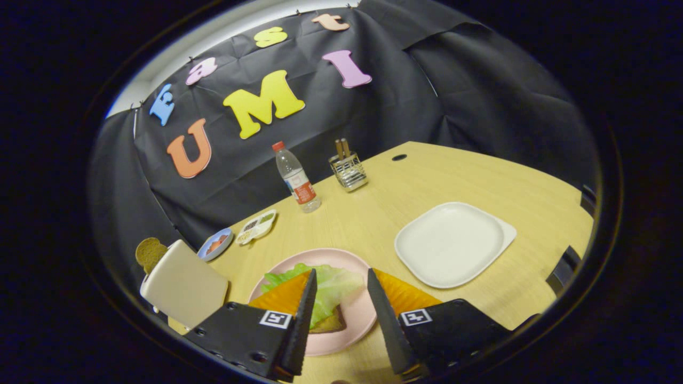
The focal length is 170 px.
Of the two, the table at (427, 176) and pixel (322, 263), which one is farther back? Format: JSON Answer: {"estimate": "table at (427, 176)"}
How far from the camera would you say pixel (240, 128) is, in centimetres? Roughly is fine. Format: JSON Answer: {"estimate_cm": 65}
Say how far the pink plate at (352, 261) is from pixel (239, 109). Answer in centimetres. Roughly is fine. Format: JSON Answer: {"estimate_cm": 89}
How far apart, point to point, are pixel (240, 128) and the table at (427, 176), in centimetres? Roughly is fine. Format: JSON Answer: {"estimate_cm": 81}
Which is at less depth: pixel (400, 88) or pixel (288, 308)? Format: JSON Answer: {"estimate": "pixel (288, 308)"}
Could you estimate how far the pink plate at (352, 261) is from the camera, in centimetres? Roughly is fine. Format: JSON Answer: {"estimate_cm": 22}
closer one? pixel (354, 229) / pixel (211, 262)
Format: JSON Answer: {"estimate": "pixel (354, 229)"}
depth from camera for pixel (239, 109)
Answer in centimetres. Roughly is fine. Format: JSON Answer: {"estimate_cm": 61}
